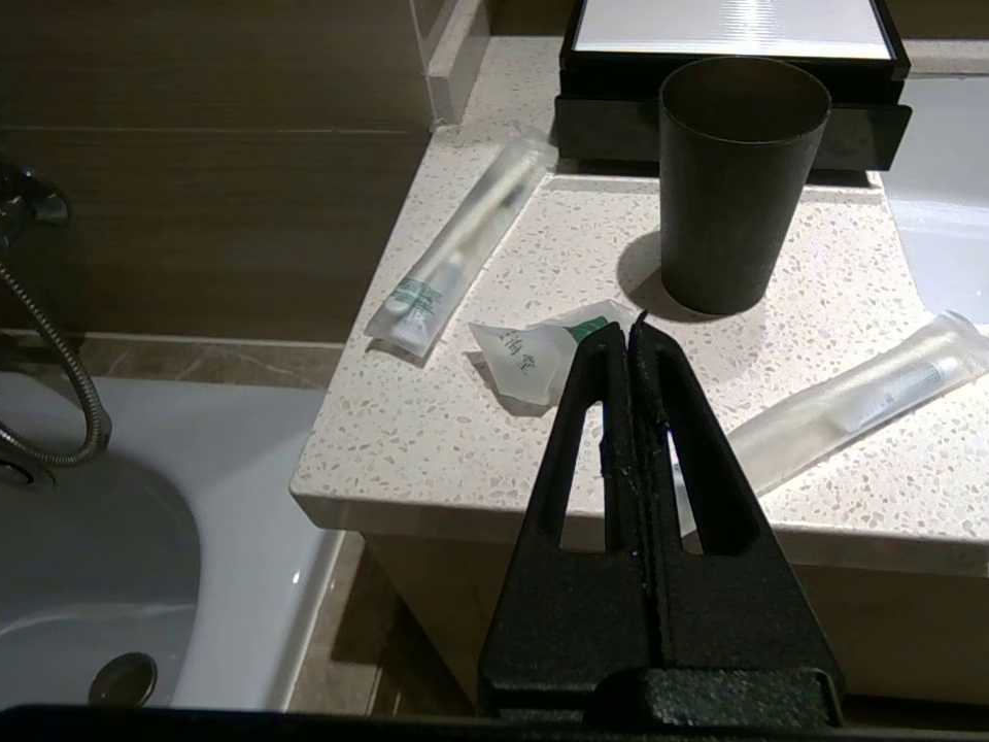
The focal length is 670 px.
### Before the grasp: does the dark grey metal cup fit within a 4 centimetres grip aperture? Reply YES or NO.
NO

### Give me a length estimate for the dark grey metal cup.
12.5 centimetres

### Estimate how far from the lens the dark grey metal cup is.
33.0 centimetres

